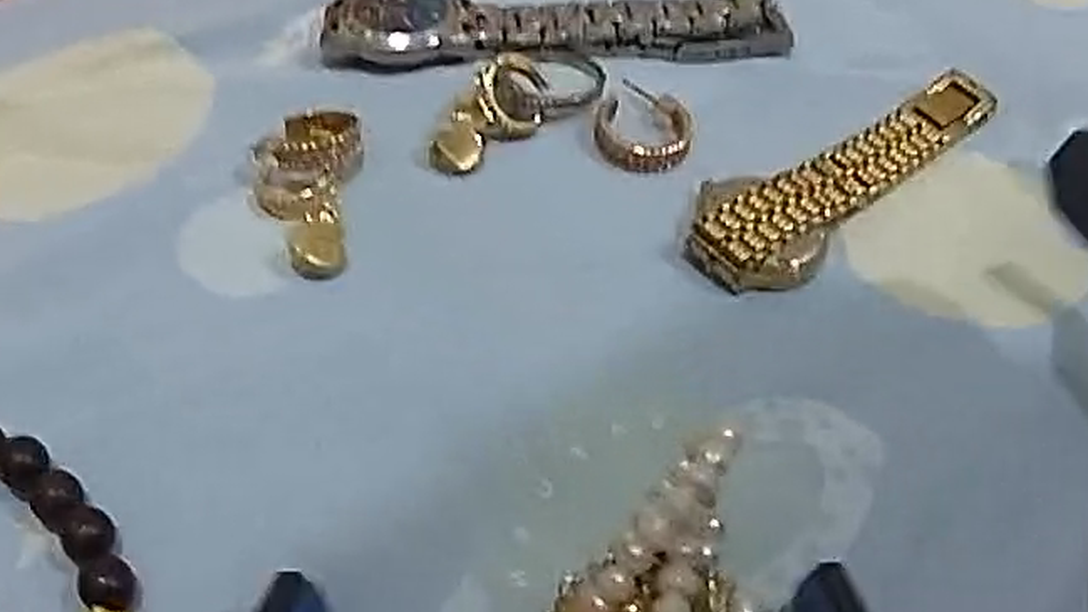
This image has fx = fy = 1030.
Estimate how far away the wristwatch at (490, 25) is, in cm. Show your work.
Physical size ≈ 9.2 cm
Opposite edges: (322, 25), (787, 25)
Apparent size = 787 - 322 = 465 px
Depth = focal length × physical size / apparent size = 1030 × 9.2 / 465 = 20.4 cm
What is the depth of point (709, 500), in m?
0.130
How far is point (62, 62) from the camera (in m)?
0.191
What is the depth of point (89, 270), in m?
0.159
